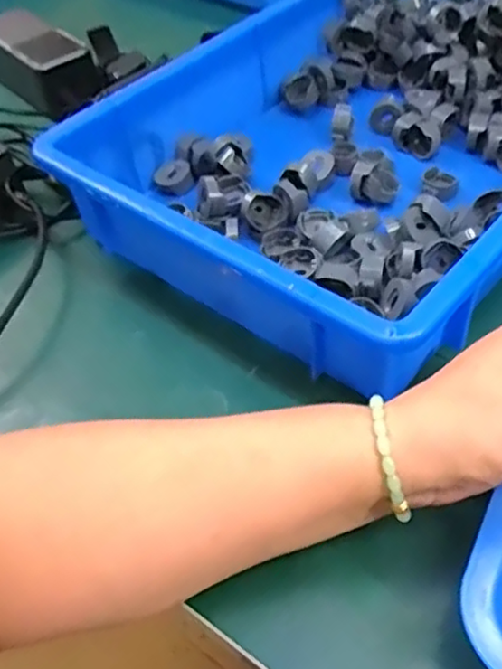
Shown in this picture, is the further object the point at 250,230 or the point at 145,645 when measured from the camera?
the point at 145,645

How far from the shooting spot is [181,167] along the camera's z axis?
1.705ft

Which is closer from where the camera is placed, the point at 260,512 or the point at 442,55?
the point at 260,512

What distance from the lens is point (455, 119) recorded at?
0.538 meters

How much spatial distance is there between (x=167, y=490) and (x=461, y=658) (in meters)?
0.149

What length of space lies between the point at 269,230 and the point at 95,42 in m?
0.285

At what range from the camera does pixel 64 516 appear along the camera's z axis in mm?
261

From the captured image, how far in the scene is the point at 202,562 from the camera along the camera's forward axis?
0.272 m

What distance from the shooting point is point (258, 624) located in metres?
0.288

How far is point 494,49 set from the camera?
0.555 m

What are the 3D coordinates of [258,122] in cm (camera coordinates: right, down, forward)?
(0.8, -18.4, 58.2)

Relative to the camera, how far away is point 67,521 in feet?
0.853

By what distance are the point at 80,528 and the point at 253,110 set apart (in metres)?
0.419

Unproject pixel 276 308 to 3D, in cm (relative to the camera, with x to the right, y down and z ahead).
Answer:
(1.4, -1.4, 36.0)

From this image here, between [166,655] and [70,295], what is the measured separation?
75.7 centimetres

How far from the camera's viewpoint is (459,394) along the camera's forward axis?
0.840ft

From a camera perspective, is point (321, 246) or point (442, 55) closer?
point (321, 246)

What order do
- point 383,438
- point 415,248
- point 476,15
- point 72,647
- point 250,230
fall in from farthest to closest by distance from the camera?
1. point 72,647
2. point 476,15
3. point 250,230
4. point 415,248
5. point 383,438

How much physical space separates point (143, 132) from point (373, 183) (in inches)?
6.86

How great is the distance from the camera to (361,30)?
582 millimetres

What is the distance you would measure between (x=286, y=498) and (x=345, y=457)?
30 millimetres

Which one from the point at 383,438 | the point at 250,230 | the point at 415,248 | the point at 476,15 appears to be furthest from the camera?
the point at 476,15

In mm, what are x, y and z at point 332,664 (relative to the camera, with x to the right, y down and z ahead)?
(36, 148, 280)
